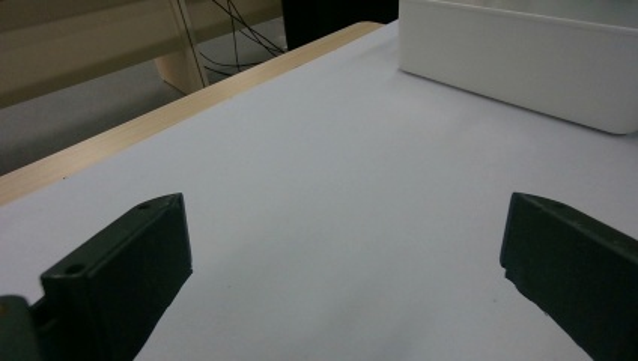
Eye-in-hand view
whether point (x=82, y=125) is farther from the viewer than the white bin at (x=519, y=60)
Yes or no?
yes

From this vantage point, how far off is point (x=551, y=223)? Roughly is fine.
8 centimeters

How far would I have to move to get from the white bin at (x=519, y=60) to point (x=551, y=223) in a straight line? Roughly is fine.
32 centimeters

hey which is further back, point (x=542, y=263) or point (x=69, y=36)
point (x=69, y=36)

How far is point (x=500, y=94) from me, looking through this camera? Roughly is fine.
36 centimeters

